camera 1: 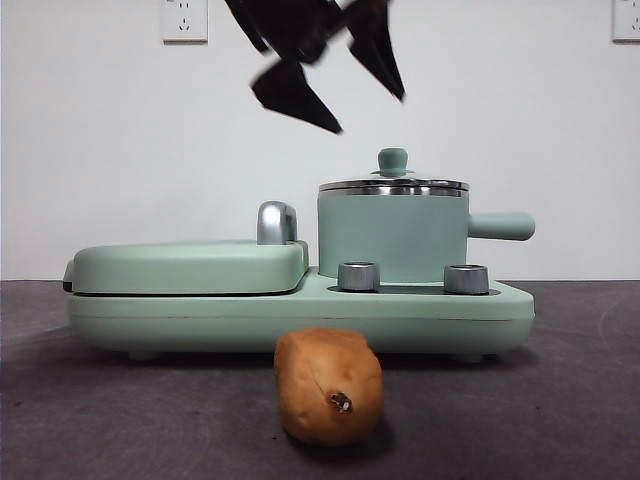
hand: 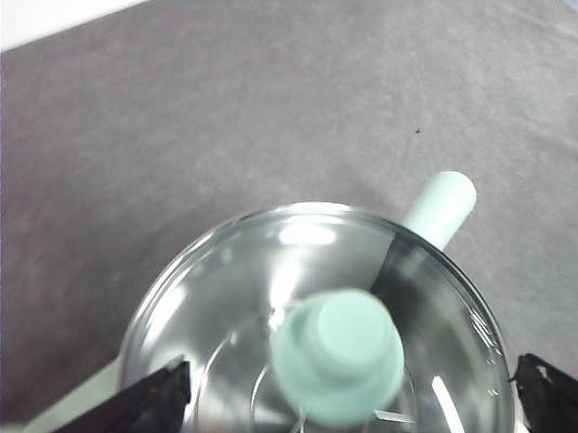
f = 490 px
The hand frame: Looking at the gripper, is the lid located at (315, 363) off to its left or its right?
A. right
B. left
B
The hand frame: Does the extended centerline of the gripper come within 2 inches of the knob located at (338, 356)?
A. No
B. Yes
B
